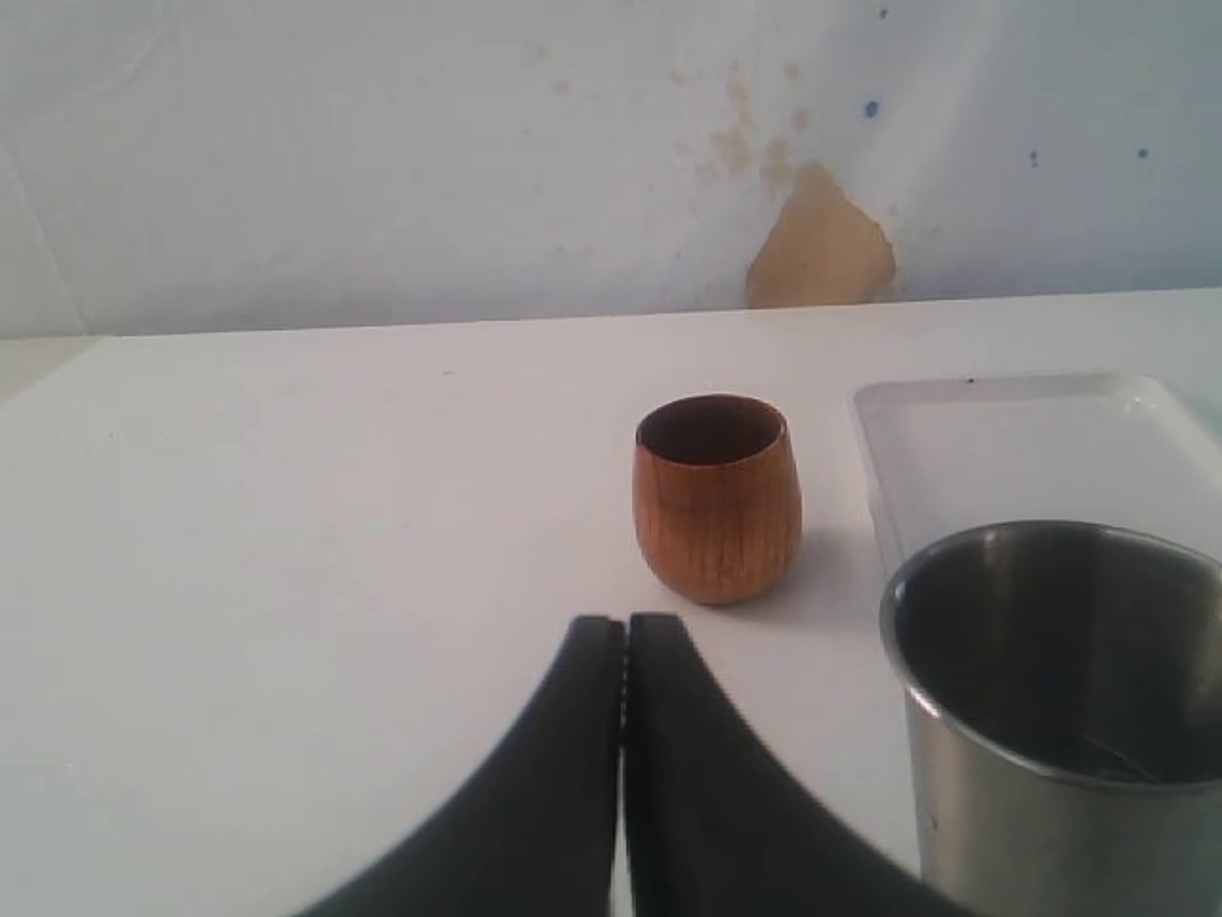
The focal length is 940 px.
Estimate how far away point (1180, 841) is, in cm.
18.6
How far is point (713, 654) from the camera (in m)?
0.390
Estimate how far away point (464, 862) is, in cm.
6.5
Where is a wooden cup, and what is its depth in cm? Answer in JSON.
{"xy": [711, 497], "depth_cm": 38.2}
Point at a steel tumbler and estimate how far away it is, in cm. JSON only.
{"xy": [1060, 709], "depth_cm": 28.2}
